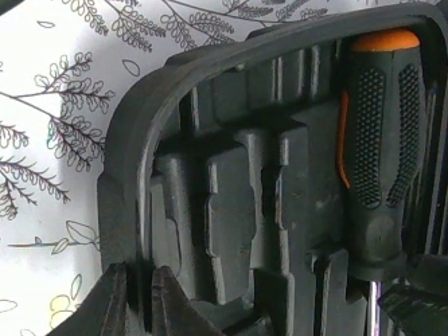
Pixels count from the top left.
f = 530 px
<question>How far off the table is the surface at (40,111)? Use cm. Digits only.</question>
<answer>0.0</answer>
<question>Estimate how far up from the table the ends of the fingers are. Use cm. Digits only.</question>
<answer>2.4</answer>
